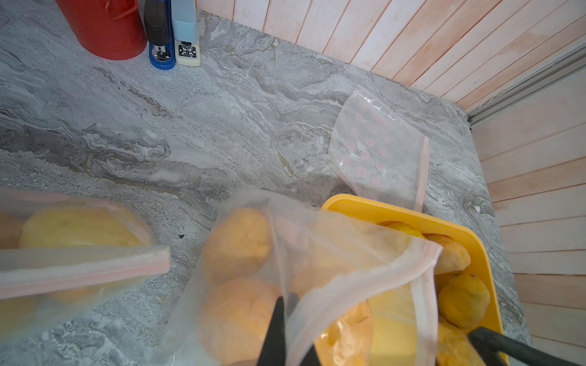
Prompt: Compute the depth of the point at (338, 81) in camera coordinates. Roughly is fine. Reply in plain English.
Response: 0.46 m.

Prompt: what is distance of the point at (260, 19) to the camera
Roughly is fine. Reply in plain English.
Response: About 0.41 m from the camera.

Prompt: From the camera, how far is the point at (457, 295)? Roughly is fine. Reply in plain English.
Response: The camera is 0.34 m from the point at (457, 295).

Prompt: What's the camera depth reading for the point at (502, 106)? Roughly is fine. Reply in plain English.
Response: It's roughly 0.59 m from the lens.

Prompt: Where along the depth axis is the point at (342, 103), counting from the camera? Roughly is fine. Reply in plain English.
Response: About 0.45 m.

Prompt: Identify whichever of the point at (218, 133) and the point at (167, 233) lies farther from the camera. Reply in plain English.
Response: The point at (218, 133).

